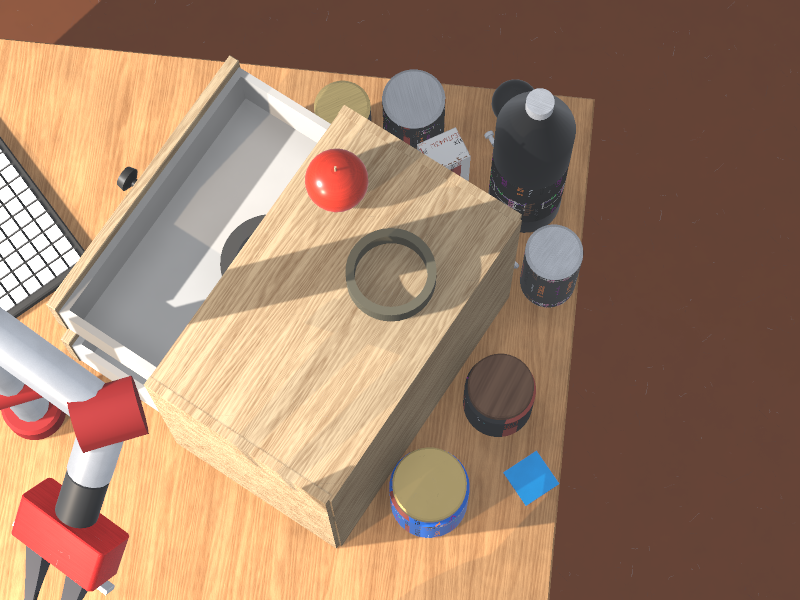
- the surface at (118, 382) observed depth: 1.7 metres
- the jar at (429, 492) observed depth: 2.1 metres
- the can at (551, 265) observed depth: 2.2 metres
- the bottle at (532, 156) observed depth: 2.1 metres
- the surface at (377, 284) observed depth: 2.0 metres
- the surface at (21, 462) observed depth: 2.3 metres
- line length the bottle at (532, 156) to the surface at (416, 134): 0.2 metres
- farther from viewpoint the surface at (263, 5) vs the surface at (541, 240): The surface at (263, 5)
